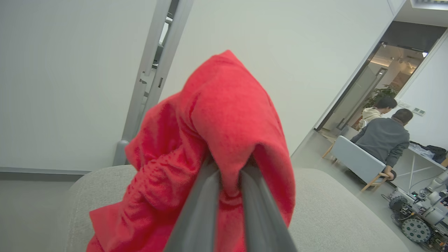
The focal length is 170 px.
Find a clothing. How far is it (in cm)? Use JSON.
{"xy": [382, 138], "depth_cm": 206.1}
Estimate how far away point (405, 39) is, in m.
2.984
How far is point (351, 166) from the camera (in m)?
2.239
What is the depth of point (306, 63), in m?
0.802
